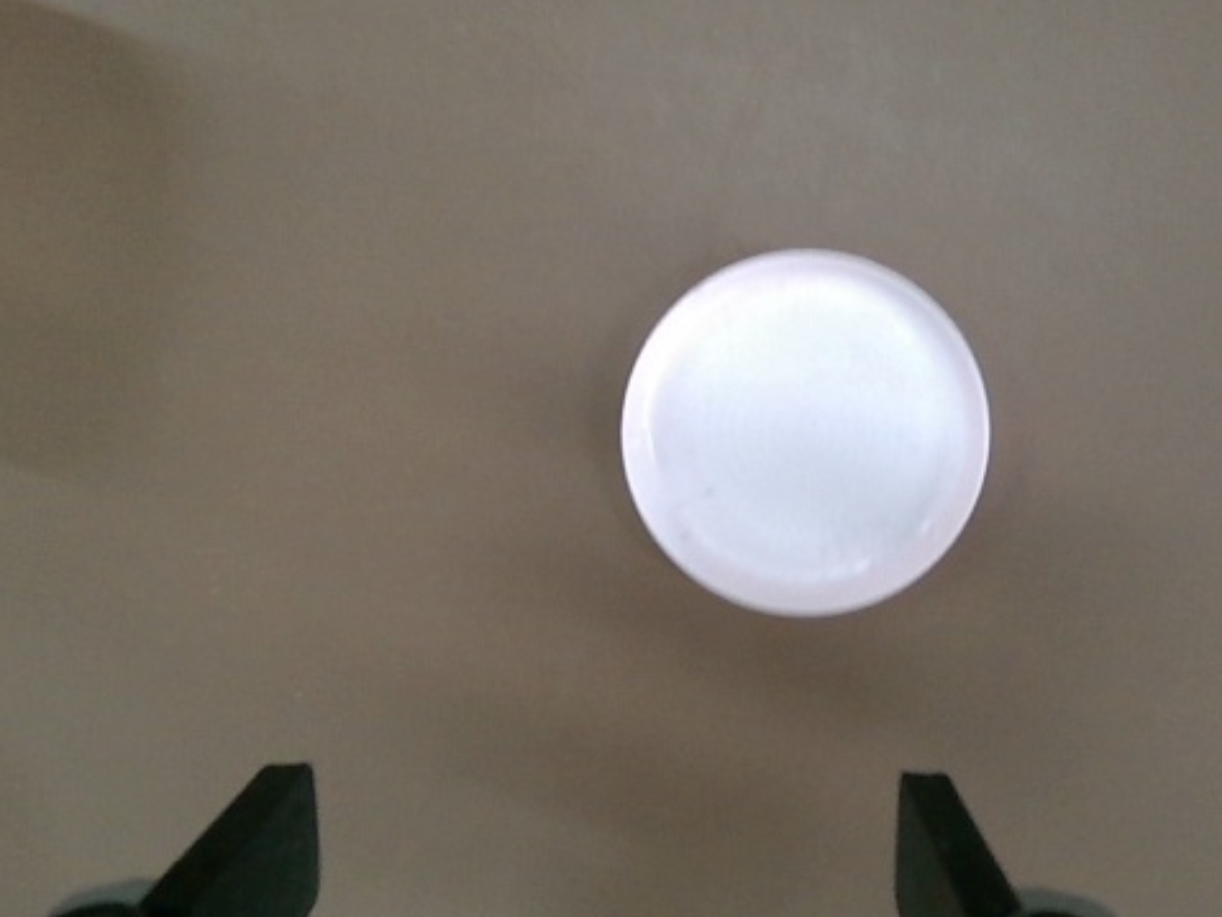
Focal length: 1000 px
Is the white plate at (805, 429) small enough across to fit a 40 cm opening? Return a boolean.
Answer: true
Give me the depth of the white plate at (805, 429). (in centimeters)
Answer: 51.5 cm
